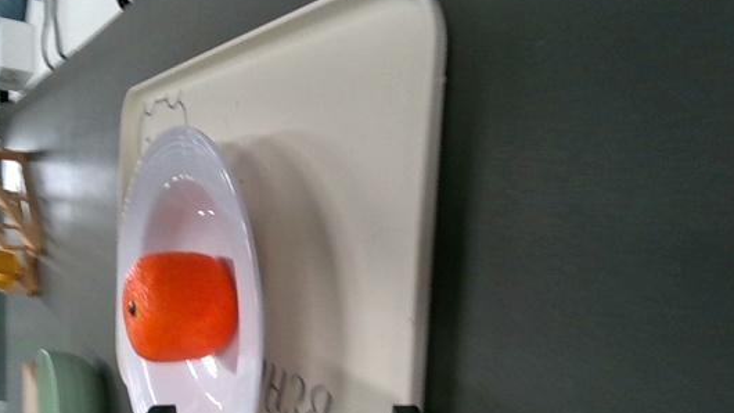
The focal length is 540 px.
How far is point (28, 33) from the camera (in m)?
1.03
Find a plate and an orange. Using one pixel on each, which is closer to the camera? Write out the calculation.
Plate: pixel (184, 204), depth ≈ 35.2 cm
Orange: pixel (179, 294), depth ≈ 30.5 cm
Depths: 30.5 < 35.2
Answer: orange
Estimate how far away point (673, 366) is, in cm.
13.7
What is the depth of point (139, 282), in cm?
30.8
